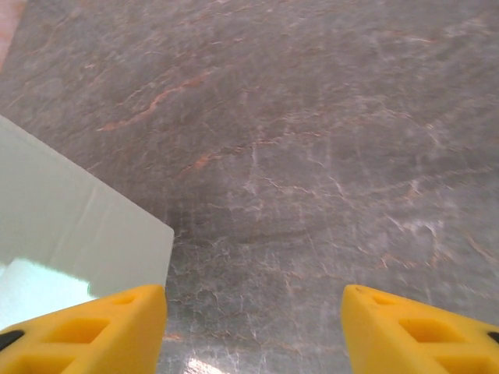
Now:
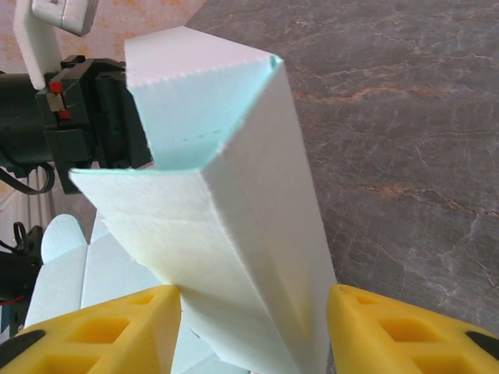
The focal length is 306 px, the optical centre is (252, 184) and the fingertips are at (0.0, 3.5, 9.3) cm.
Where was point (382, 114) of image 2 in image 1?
[174, 111]
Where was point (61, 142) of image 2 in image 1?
out of view
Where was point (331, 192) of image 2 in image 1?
[165, 186]
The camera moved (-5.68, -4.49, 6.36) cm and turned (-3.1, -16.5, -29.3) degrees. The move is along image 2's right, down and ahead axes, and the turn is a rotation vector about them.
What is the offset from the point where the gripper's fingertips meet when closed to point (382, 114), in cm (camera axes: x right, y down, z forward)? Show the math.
Same point in image 1: (174, 111)
Lens distortion: small
Without the rotation = (174, 111) rotated by (3.1, 16.5, 29.3) degrees = (309, 88)
Disparity in x = 309 - 382 = -73 px
Pixels from centre = 309 - 252 = 57 px
Depth = (focal length * move right - pixels from centre * move ahead) / disparity = (306 * (-5.68) - 57 * 6.36) / (-73) = (-1738.08 - 362.52) / (-73) = -2100.6 / (-73) = 28.8 cm
Right of the camera = (x - centre x) * depth / focal length = (382 - 252) * 28.8 / 306 = 12.2 cm
Down from the camera = (y - centre y) * depth / focal length = (114 - 184) * 28.8 / 306 = -6.6 cm
From the fingertips = (right, down, depth) - fingertips = (12.2, -6.6, 28.8) - (0.0, 3.5, 9.3) = (12.2, -10.1, 19.5) cm
Between the fingers? no
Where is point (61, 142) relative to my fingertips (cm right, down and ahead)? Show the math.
Same point in image 1: out of view, so can't triangulate
Estimated depth: about 16.4 cm
Right of the camera = (x - centre x) * depth / focal length = (61 - 252) * 16.4 / 306 = -10.2 cm
Down from the camera = (y - centre y) * depth / focal length = (142 - 184) * 16.4 / 306 = -2.3 cm
From the fingertips = (right, down, depth) - fingertips = (-10.2, -2.3, 16.4) - (0.0, 3.5, 9.3) = (-10.2, -5.8, 7.1) cm
Between the fingers? no
